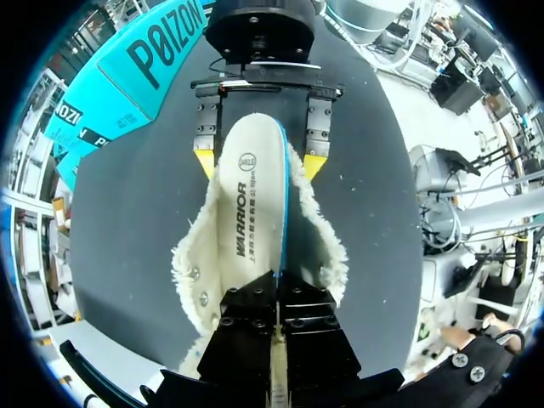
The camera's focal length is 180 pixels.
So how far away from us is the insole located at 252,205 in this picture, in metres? I'd estimate 0.119 metres.
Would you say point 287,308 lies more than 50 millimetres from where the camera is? yes
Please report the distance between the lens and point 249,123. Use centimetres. The depth is 12.7 centimetres.
